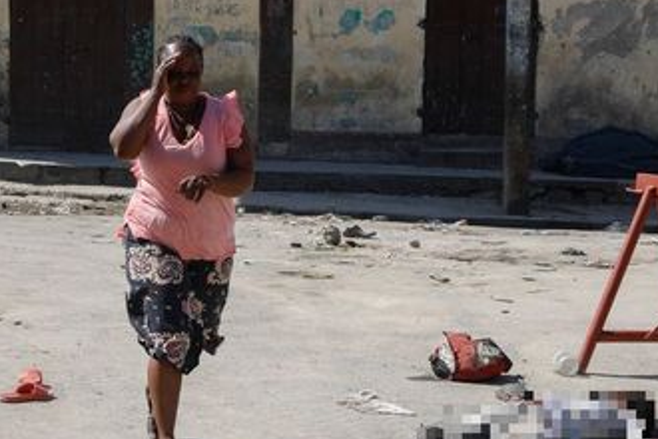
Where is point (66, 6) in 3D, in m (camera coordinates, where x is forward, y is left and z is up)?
(18.57, 2.84, 2.31)

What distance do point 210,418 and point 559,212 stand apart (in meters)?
9.86

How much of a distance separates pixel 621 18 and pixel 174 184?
13.0 metres

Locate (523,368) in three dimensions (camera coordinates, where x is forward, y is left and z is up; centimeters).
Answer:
(868, -97, -74)

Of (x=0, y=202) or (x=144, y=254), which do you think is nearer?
(x=144, y=254)

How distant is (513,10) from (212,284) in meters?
9.95

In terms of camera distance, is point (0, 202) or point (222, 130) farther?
point (0, 202)

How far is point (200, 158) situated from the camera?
20.6 ft

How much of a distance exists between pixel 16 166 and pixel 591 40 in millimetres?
6232

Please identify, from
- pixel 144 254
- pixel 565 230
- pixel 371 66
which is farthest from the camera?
pixel 371 66

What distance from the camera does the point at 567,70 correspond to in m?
18.6

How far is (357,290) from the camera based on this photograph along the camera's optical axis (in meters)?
11.2

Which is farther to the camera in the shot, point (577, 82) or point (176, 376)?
point (577, 82)

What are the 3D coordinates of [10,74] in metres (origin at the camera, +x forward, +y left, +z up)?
(18.67, 3.47, 1.58)

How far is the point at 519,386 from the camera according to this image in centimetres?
798

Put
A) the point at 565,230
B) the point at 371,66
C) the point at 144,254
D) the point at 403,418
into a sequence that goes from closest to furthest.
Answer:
1. the point at 144,254
2. the point at 403,418
3. the point at 565,230
4. the point at 371,66

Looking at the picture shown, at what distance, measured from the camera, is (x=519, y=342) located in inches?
369

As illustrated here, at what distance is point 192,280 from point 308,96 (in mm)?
12277

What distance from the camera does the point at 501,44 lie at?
18.7 metres

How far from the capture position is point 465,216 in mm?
16040

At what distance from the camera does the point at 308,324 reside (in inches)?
385

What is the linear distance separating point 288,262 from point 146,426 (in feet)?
18.0

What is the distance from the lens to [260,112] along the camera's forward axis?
1843 cm
